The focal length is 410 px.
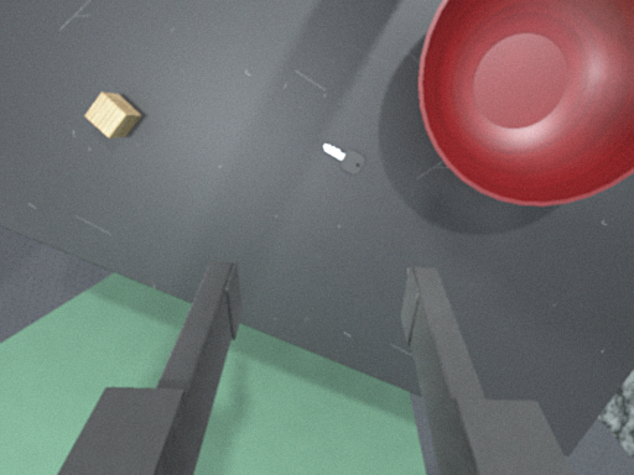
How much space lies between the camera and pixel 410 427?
88.8 cm

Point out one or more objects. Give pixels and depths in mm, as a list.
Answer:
- bowl (531,95): 362 mm
- key (347,158): 392 mm
- cube (113,115): 375 mm

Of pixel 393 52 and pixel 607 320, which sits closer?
pixel 393 52

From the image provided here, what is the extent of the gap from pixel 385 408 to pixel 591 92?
2.513 ft

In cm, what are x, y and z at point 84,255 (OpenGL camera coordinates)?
(-25.6, -2.0, -44.8)

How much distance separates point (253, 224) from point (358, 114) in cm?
15.2

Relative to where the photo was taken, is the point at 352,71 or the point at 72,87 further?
the point at 72,87

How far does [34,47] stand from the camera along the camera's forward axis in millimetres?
393

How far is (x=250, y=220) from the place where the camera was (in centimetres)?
42.1

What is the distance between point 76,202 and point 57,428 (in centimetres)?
36.1

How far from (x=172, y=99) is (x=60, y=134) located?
0.126 meters

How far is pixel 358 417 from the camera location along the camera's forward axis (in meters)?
0.852

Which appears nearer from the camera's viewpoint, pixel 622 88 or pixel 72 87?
pixel 622 88

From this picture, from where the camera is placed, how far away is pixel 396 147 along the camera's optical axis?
0.388m

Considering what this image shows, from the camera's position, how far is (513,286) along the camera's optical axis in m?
0.415

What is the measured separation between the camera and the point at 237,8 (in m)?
0.368

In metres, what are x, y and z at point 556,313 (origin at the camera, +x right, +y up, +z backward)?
(0.247, -0.079, -0.419)

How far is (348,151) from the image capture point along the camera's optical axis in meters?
0.390
